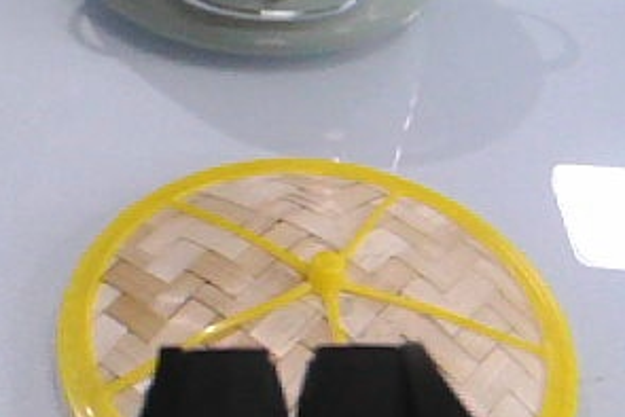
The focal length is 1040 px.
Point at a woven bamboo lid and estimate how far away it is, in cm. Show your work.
Position in the image: (284, 257)
Opposite edges: (62, 314), (564, 321)
Span in the image = sqrt((564 - 62)**2 + (321 - 314)**2) = 502 px
Actual span ~ 21.8 cm
Depth = focal length * actual span / span in the image = 1040 * 21.8 / 502 = 45.2 cm
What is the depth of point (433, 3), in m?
0.716
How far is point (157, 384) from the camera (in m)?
0.103
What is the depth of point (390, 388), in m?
0.104
